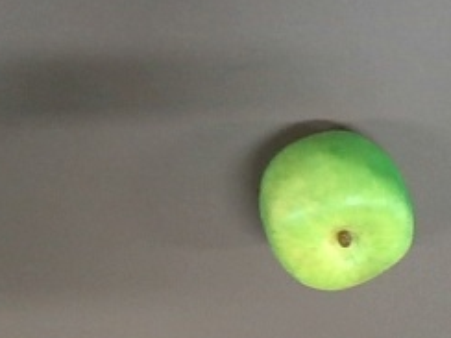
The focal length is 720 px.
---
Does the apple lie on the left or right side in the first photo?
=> right
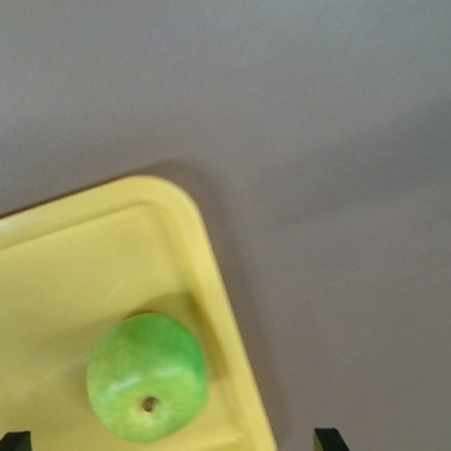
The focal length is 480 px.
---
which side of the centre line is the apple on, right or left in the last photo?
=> left
